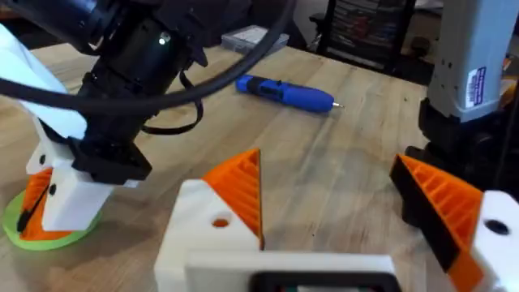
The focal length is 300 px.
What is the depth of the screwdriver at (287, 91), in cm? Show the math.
Physical size ≈ 4.4 cm
Edges: (284, 104), (289, 83)
Size in pixels = √((289 − 284)² + (104 − 83)²) = 22 px
Depth = focal length × physical size / size in pixels = 300 × 4.4 / 22 = 60.0 cm
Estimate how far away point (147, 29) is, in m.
0.22
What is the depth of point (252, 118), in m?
0.56
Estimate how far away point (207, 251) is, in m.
0.10
